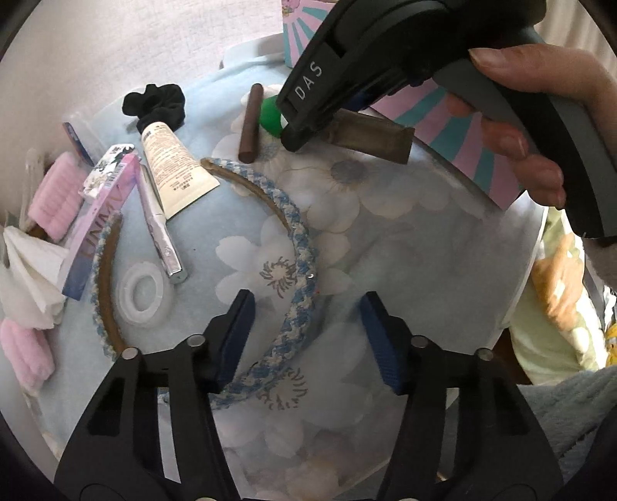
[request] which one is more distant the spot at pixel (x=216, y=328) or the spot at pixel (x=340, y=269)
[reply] That's the spot at pixel (x=340, y=269).
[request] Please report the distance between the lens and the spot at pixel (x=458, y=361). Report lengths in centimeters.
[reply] Its depth is about 6.8 cm.
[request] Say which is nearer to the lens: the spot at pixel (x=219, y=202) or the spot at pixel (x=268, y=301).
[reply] The nearer one is the spot at pixel (x=268, y=301).
